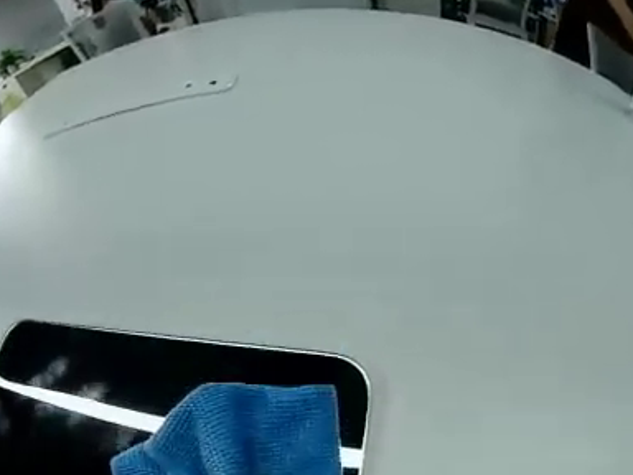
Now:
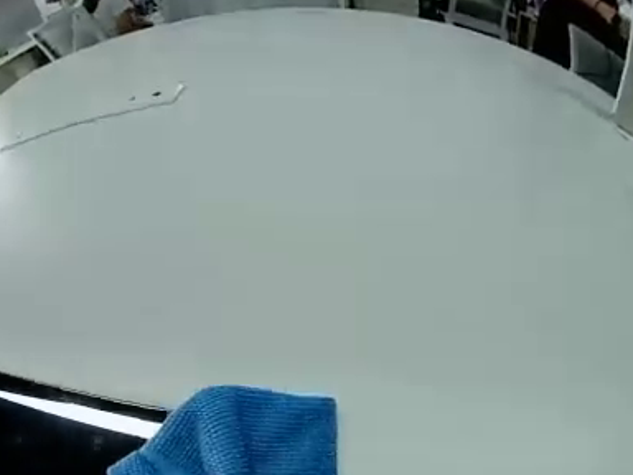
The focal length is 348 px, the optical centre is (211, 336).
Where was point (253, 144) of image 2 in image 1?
[307, 132]
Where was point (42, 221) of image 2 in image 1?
[95, 201]
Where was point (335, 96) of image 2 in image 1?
[377, 93]
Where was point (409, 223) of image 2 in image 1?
[460, 205]
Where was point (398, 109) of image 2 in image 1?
[436, 106]
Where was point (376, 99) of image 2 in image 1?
[415, 97]
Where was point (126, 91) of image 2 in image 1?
[169, 86]
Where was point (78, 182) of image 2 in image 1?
[131, 165]
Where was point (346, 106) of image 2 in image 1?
[389, 102]
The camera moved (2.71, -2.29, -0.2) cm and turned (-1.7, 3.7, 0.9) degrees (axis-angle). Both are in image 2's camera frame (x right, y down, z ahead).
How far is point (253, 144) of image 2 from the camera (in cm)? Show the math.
Same point in image 1: (307, 132)
Lens distortion: too large to triangulate
Estimated depth ≈ 24.0 cm
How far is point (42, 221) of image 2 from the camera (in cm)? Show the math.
Same point in image 1: (95, 201)
Lens distortion: too large to triangulate
Estimated depth ≈ 25.6 cm
